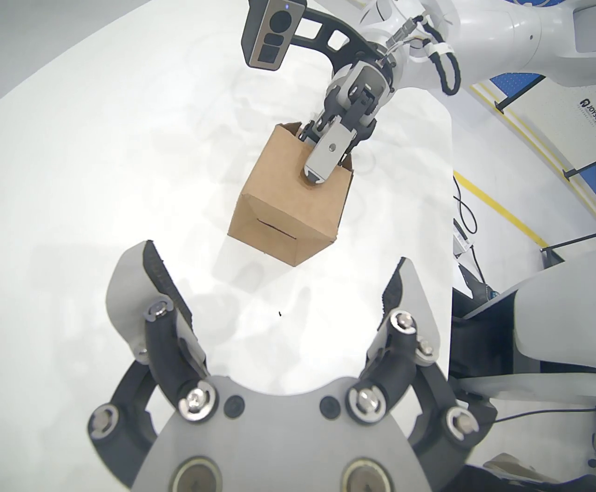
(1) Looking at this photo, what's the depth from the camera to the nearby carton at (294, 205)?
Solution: 17.8 centimetres.
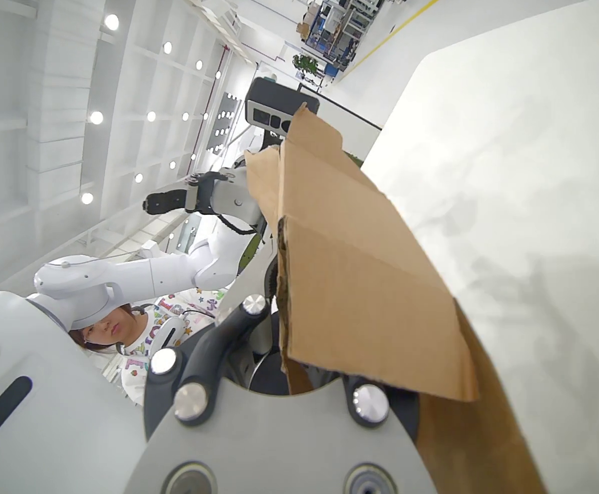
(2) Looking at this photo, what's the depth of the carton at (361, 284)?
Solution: 7.7 centimetres.
